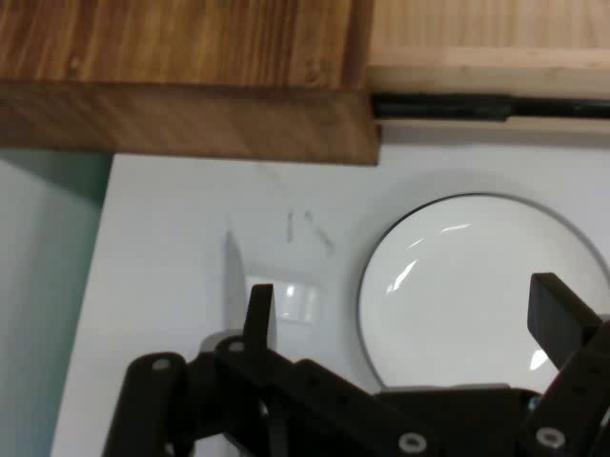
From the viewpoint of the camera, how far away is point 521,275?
0.444 metres

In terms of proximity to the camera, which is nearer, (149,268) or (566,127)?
(566,127)

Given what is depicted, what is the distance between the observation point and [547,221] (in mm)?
439

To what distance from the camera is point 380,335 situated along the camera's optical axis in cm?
44.5

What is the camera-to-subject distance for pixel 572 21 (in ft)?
1.562

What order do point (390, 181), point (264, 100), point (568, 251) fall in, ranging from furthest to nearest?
point (390, 181) > point (568, 251) > point (264, 100)

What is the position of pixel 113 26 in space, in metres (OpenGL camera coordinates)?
(-0.136, 0.144, -0.414)

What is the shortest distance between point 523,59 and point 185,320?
328 mm

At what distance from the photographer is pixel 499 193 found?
47.3 centimetres

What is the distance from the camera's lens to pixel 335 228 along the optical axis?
487 millimetres

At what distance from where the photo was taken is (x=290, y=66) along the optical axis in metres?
0.380

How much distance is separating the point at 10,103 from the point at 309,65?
248mm

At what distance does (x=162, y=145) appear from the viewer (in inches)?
20.10

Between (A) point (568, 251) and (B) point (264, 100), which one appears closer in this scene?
(B) point (264, 100)

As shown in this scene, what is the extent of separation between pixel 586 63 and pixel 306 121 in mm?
187

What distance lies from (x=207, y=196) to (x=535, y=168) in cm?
28.0

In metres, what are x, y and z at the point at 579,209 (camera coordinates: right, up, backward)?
(0.215, 0.014, -0.458)

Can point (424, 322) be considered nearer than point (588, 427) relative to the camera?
No

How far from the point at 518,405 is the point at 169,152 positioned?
1.516 ft

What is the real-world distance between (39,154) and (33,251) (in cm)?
11.3

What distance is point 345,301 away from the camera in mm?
468

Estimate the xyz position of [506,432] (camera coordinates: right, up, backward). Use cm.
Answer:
(3.5, -3.6, -10.1)

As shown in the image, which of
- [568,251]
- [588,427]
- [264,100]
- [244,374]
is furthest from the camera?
[568,251]
